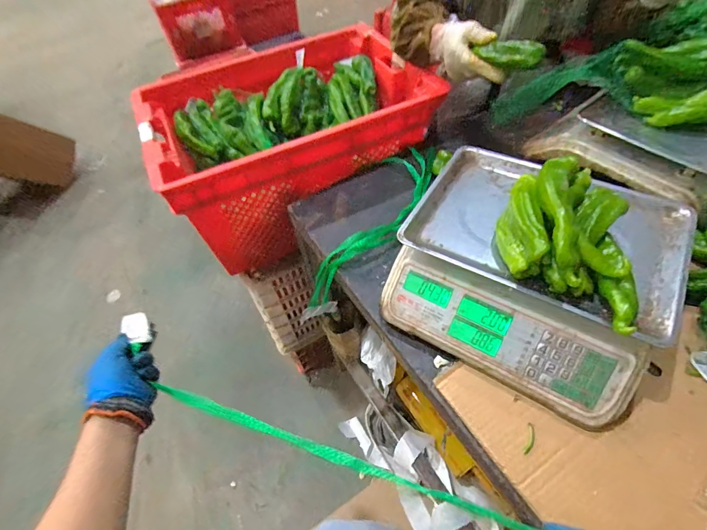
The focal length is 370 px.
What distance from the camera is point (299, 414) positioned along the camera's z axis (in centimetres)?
139.0

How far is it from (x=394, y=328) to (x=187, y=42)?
212.1cm

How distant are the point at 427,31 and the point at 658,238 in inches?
22.16

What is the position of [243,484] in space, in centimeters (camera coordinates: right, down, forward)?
(-35.8, 71.2, 119.5)

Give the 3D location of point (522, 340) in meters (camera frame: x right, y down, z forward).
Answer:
(0.219, 0.098, 0.476)

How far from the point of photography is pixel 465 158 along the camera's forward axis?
2.034 feet

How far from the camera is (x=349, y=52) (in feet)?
3.191

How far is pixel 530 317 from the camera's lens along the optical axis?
473mm

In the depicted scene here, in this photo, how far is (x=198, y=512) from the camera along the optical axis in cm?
116.1

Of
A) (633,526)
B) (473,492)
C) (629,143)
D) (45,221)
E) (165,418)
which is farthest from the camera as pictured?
(45,221)

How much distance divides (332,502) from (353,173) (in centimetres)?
97.7

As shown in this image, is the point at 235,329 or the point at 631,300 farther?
the point at 235,329

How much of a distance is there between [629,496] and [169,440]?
1331mm

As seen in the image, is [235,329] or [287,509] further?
[235,329]

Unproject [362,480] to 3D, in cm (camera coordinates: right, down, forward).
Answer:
(2.7, 66.9, 114.7)

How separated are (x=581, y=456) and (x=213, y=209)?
2.338ft

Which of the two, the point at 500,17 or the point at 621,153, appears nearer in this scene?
the point at 621,153

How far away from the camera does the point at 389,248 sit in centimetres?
64.7

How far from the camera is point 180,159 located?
73.6 cm

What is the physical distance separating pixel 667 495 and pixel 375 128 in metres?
0.710

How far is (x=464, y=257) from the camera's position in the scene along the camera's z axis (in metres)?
0.507

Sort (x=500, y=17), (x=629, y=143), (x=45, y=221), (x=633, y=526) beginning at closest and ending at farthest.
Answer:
(x=633, y=526) → (x=629, y=143) → (x=500, y=17) → (x=45, y=221)

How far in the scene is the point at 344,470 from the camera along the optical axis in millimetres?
1166
